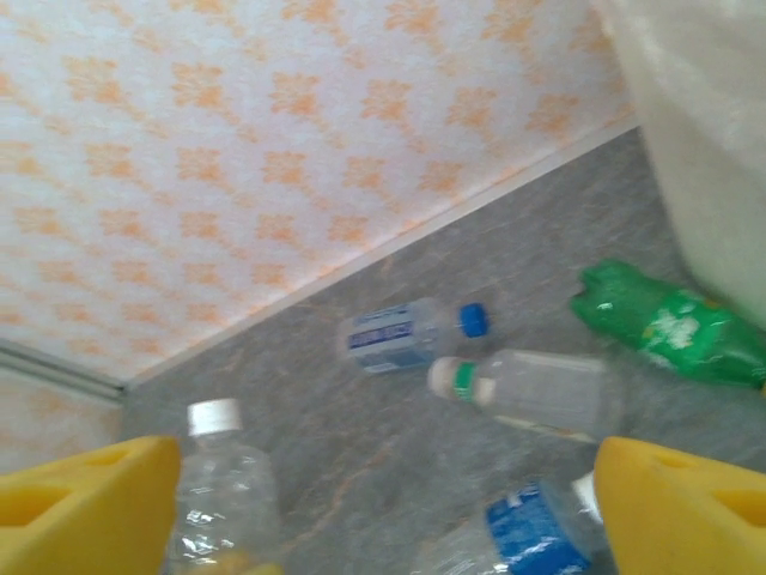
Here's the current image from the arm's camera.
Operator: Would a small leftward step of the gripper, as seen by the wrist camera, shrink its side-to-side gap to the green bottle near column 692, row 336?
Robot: No
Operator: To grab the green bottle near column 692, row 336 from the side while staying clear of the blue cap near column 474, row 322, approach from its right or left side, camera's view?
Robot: Right
